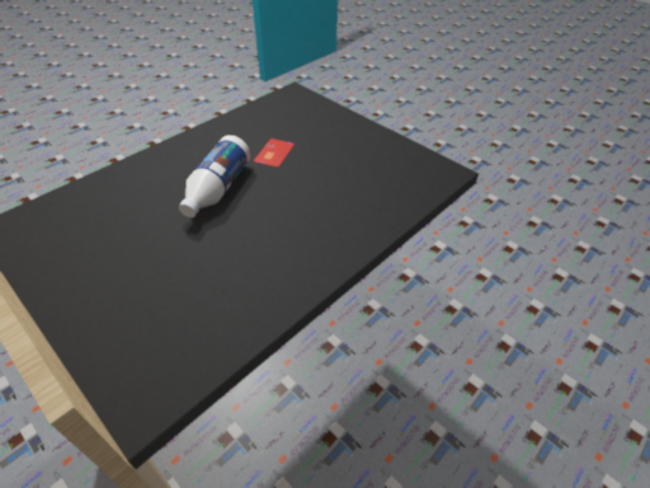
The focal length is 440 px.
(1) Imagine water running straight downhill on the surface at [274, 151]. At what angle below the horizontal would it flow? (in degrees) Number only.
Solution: 0
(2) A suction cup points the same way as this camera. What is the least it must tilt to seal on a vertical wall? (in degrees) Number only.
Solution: 47
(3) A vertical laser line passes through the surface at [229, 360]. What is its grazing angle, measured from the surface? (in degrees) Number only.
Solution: 90
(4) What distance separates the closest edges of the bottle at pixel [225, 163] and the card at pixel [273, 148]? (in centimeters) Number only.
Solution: 2.1
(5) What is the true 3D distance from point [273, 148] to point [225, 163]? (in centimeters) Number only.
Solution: 16.1
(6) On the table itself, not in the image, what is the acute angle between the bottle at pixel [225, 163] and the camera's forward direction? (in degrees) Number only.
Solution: 17
